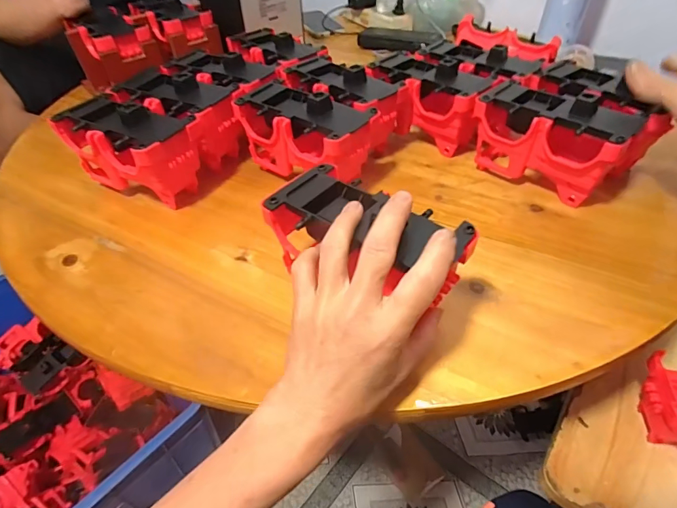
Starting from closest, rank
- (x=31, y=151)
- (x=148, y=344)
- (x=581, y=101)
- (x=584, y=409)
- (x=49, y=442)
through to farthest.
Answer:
(x=148, y=344) → (x=581, y=101) → (x=584, y=409) → (x=31, y=151) → (x=49, y=442)

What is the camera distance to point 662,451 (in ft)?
1.404

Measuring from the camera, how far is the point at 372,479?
90.3 cm

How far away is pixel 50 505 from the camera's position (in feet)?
2.585

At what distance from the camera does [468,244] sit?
27.2 centimetres

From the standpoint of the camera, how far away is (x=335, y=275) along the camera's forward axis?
0.254 m

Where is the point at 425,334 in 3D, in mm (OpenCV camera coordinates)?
(61, 57, 282)

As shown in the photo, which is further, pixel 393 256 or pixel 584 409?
pixel 584 409

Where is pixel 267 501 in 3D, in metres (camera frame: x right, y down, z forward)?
(-0.041, 0.143, 0.232)

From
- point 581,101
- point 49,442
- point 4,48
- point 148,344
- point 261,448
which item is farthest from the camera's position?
point 49,442

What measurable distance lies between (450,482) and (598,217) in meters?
0.720

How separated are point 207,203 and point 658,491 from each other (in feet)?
1.842

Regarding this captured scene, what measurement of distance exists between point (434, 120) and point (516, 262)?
0.203m

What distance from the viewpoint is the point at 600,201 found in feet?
1.432

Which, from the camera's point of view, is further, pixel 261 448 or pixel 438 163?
pixel 438 163

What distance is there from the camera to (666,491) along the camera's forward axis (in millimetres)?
403

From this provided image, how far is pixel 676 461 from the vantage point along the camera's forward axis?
420 millimetres

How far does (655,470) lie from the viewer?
16.46 inches

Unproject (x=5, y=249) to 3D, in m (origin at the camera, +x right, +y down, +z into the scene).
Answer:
(-0.341, -0.004, 0.411)

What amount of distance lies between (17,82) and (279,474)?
832 millimetres

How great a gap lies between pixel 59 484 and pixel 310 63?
0.948 meters

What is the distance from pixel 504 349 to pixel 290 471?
0.614ft

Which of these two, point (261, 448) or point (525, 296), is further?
point (525, 296)
